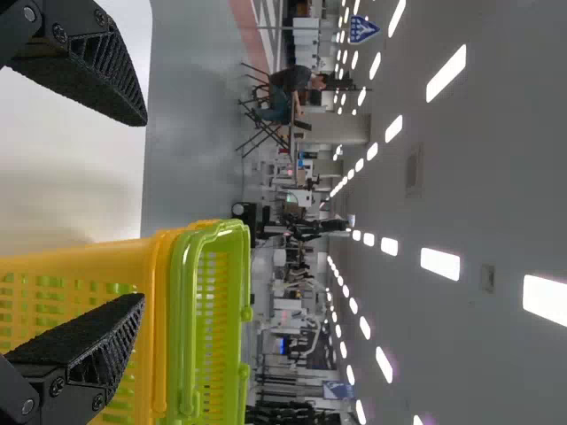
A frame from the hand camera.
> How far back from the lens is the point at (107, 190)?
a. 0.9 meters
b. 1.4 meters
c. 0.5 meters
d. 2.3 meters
c
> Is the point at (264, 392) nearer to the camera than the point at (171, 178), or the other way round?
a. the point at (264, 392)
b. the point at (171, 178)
b
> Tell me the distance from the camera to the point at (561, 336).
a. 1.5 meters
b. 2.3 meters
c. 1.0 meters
b
